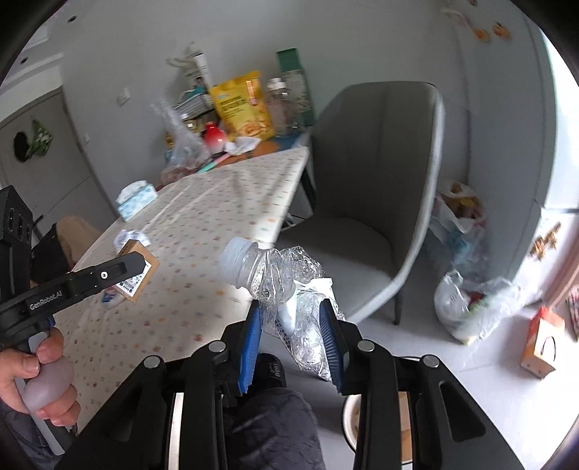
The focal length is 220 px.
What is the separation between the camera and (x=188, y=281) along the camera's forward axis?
0.837 ft

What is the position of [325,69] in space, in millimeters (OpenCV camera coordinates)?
(147, -742, 696)

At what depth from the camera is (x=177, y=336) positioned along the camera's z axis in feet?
0.635

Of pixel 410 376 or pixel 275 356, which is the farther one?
pixel 275 356

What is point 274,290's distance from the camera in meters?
0.112

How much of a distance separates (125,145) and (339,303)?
1.653 metres

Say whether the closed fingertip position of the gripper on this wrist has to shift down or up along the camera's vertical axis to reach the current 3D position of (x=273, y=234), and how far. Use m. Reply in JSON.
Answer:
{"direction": "up", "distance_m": 0.055}

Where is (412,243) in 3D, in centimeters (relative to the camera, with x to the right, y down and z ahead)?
(28.4, -1.0, 46.1)

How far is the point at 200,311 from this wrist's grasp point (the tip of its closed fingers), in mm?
129

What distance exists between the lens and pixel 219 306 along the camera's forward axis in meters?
0.215

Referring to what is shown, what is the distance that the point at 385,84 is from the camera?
0.476m

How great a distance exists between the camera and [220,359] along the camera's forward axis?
0.071 metres

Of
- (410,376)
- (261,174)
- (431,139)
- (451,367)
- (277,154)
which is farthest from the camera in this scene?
(451,367)

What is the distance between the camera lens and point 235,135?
0.760 meters

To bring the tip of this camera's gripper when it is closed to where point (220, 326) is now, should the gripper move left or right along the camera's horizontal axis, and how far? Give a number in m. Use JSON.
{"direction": "left", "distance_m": 0.069}

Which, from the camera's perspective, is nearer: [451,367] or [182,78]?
[451,367]

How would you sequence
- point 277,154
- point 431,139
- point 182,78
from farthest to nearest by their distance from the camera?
point 182,78
point 277,154
point 431,139

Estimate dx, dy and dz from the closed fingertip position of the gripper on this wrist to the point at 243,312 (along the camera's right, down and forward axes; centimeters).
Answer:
(-5.0, 3.1, 9.4)

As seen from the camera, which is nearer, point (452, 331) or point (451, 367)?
point (451, 367)

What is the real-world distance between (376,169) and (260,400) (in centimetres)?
63.7

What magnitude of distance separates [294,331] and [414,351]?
33.78 inches

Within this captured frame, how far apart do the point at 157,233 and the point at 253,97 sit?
2.026 ft

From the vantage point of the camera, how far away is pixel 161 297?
0.247m

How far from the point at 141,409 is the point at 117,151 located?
72.32 inches

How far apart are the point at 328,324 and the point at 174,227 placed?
38.8cm

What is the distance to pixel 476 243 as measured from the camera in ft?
2.153

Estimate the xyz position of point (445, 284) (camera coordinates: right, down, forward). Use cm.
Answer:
(57.6, 13.6, 67.0)
